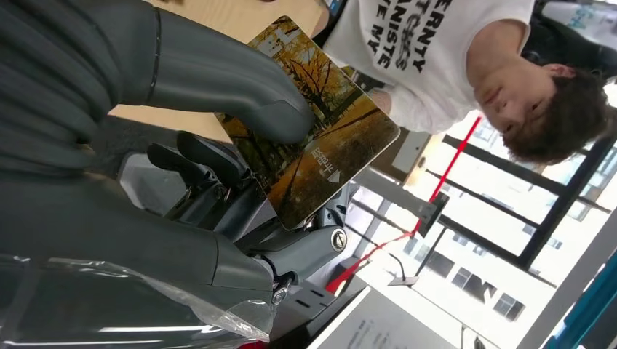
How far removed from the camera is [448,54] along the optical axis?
0.767 meters

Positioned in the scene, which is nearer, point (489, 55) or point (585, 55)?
point (489, 55)

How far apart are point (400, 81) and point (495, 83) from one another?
9.38 inches

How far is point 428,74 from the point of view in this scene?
80.7 centimetres

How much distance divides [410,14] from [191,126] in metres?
0.619

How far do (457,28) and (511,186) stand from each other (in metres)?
4.849

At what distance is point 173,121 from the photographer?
480 mm

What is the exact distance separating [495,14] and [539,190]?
485.5 cm

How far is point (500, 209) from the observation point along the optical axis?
478.8 cm

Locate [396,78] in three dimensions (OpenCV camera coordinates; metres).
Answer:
(0.245, -0.275, 0.864)

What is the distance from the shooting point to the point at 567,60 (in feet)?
5.325

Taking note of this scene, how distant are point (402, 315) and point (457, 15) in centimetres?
473.8

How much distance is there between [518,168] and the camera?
467.1cm

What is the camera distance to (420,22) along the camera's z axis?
30.66 inches

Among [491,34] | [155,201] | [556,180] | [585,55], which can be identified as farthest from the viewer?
[556,180]

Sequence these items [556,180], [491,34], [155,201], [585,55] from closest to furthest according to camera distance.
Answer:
[491,34] → [155,201] → [585,55] → [556,180]

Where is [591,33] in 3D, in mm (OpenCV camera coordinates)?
(1450, -744, 1594)

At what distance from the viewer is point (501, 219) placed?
4766 mm

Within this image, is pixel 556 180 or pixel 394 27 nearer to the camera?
pixel 394 27

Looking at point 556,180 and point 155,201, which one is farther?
point 556,180

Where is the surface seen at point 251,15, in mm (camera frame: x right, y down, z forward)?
(-91, -262, 502)

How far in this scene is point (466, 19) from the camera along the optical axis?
0.725 m

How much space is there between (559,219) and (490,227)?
0.866m
